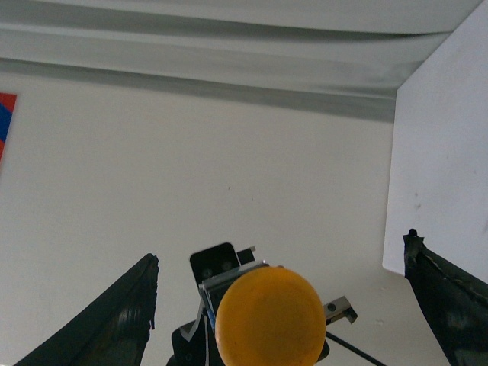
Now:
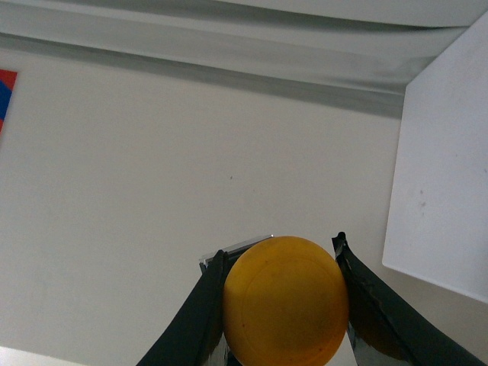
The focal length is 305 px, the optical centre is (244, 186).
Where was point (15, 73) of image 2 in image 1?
[15, 96]
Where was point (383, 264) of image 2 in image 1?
[384, 266]
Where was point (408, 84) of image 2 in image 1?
[398, 88]
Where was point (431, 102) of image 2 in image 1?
[422, 105]
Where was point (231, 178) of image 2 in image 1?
[229, 188]
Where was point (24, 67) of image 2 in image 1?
[23, 89]
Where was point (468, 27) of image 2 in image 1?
[452, 31]
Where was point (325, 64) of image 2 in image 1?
[316, 73]
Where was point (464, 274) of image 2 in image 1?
hidden
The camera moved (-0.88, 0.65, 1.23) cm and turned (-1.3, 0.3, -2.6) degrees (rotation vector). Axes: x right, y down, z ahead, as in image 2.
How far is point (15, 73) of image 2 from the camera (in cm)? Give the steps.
Same point in image 1: (15, 96)
Lens distortion: small
With the camera's turn undone = (15, 96) rotated by (1.3, -0.3, 2.6) degrees = (15, 78)
Shift in y = 78 - 73 = 5 px, too small to triangulate
Estimated depth ≈ 83.4 cm
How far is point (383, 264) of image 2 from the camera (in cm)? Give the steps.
Same point in image 1: (384, 266)
Lens distortion: small
With the camera's turn undone = (384, 266) rotated by (1.3, -0.3, 2.6) degrees = (378, 265)
Shift in x = 378 - 383 = -5 px, too small to triangulate
Estimated depth ≈ 74.7 cm
